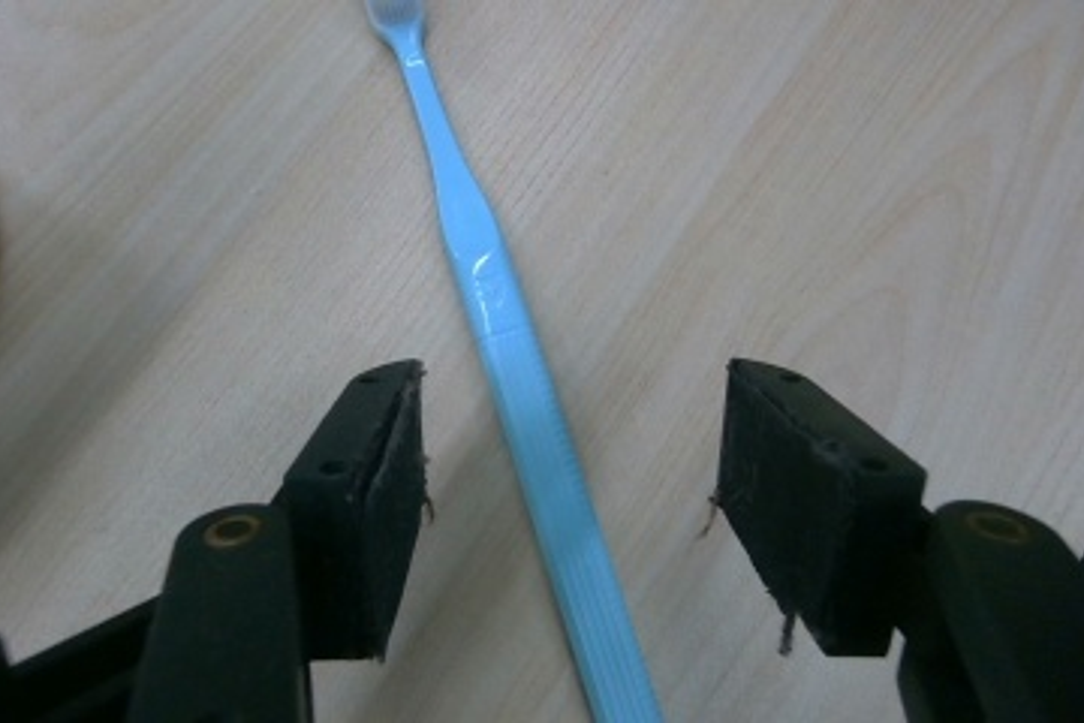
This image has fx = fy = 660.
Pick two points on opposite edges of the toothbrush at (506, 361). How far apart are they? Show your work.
Physical span ≈ 1.2 cm
Edges: (485, 368), (539, 351)
Span in the image = sqrt((539 - 485)^2 + (368 - 351)^2) = 57 px
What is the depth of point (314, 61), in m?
0.147
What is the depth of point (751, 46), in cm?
15.5
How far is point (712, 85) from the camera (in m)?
0.152
